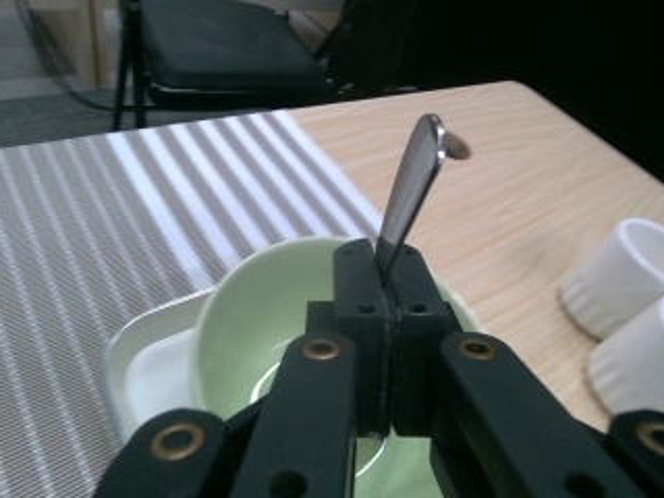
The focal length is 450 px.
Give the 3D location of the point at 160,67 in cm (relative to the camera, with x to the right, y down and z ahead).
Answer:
(-31.5, -33.4, 82.3)

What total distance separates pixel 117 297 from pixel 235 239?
7.7 centimetres

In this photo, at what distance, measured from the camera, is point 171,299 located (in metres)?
0.24

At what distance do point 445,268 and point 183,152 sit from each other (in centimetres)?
20.5

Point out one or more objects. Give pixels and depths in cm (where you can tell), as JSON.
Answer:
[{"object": "metal spoon", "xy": [416, 177]}, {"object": "small green bowl", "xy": [247, 320], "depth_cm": 19.8}, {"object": "white square plate", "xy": [144, 364], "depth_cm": 21.2}]

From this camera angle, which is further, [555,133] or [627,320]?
[555,133]

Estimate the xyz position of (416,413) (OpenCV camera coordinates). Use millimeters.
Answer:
(15, 30, 81)

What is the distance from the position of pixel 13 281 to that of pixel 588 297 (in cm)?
34.4

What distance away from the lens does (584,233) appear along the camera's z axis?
405mm

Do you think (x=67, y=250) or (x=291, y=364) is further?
(x=67, y=250)

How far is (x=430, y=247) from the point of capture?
330 mm

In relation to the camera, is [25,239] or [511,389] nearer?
[511,389]

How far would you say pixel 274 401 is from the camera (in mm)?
61

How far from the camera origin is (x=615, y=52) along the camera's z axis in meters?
0.98

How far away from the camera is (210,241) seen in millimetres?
275

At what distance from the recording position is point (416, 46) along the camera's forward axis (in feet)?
4.83

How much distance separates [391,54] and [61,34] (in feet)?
3.45

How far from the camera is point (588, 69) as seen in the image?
1039 millimetres
